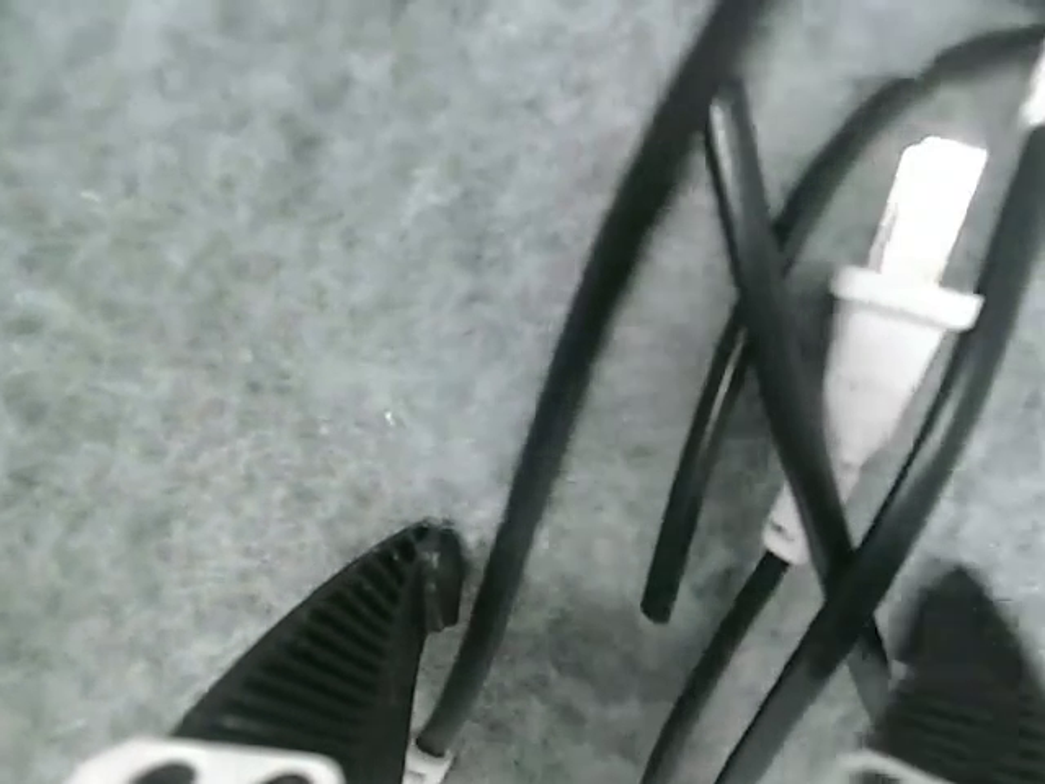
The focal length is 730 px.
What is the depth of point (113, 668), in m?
0.113
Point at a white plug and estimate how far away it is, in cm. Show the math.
Location: (893, 317)
Edge pixels: (828, 436), (986, 154)
Size in the image = sqrt((986 - 828)^2 + (436 - 154)^2) = 323 px
Physical size ≈ 4.2 cm
Depth = focal length * physical size / size in the image = 730 * 4.2 / 323 = 9.5 cm
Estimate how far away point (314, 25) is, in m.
0.079
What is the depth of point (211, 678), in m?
0.116
